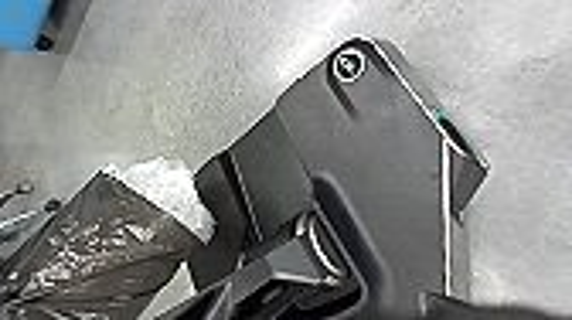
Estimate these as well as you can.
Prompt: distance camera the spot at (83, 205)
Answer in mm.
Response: ~495 mm

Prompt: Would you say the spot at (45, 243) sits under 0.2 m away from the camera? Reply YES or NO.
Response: NO

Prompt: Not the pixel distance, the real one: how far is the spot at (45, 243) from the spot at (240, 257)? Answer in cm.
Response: ~33.9 cm

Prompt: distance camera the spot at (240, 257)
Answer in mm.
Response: ~659 mm

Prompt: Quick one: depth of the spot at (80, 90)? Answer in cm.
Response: ~156.4 cm

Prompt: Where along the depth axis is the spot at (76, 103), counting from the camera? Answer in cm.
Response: ~159.0 cm

